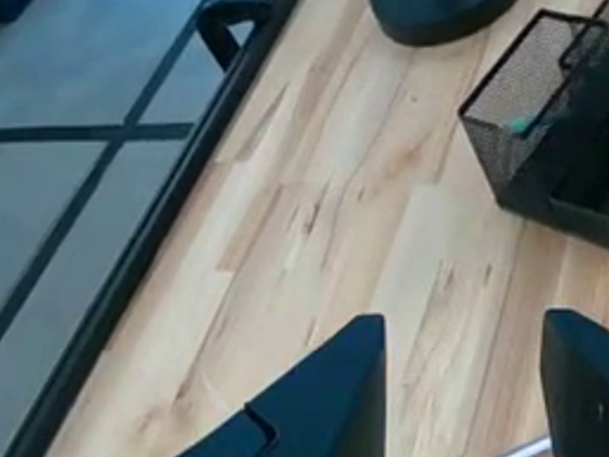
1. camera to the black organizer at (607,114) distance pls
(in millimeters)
The black organizer at (607,114) sits about 534 mm away.
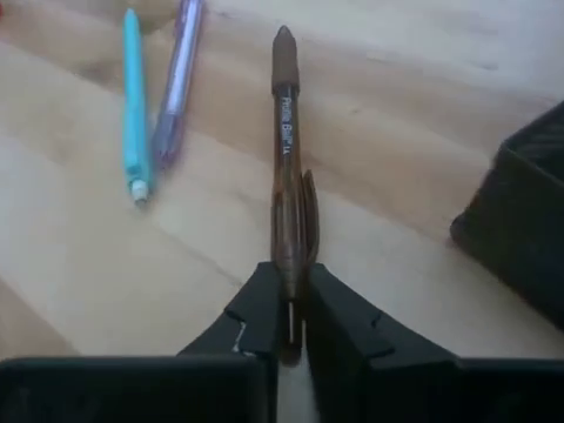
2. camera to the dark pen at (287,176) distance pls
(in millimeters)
The dark pen at (287,176) sits about 122 mm away.
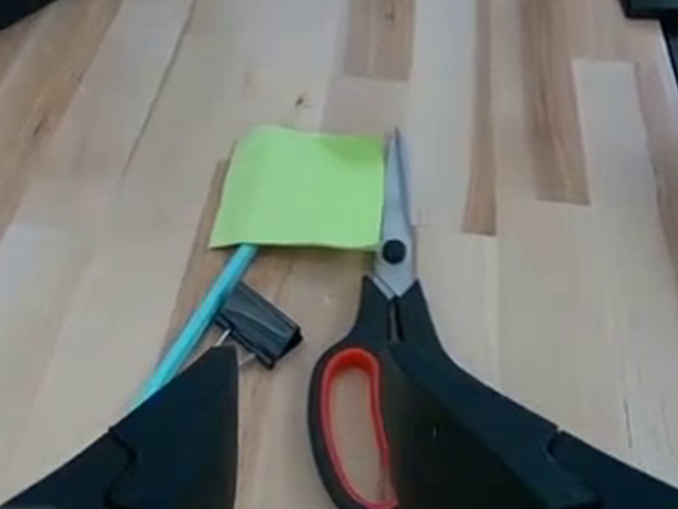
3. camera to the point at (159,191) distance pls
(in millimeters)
The point at (159,191) sits about 331 mm away.
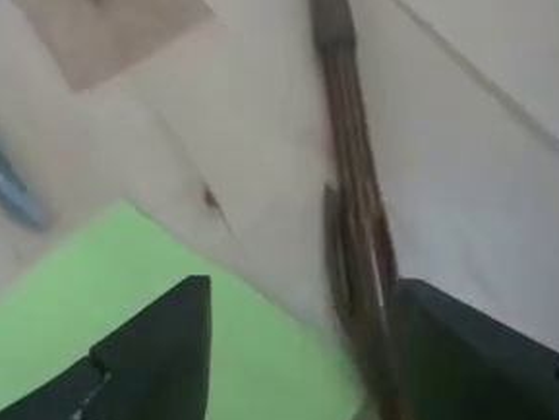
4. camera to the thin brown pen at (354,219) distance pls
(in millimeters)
The thin brown pen at (354,219) sits about 148 mm away.
